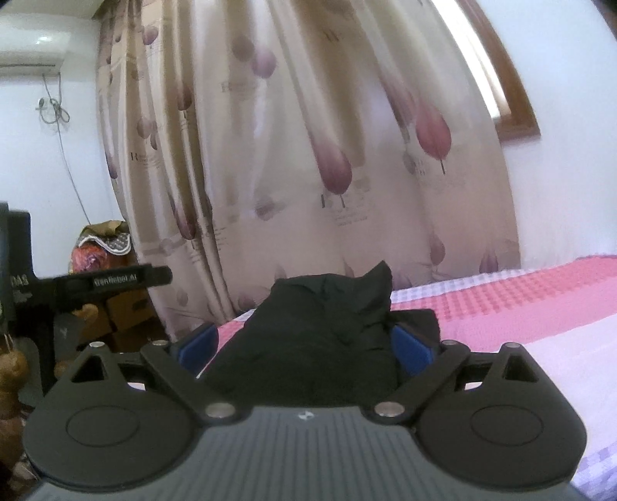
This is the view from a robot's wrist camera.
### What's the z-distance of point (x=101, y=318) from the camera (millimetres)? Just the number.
902

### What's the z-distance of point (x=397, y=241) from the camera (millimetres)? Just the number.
737

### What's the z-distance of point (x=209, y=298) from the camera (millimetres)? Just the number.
992

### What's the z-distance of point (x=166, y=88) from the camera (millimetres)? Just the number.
923

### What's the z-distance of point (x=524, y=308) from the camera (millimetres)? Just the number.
422

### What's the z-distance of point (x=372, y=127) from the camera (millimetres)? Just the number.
665

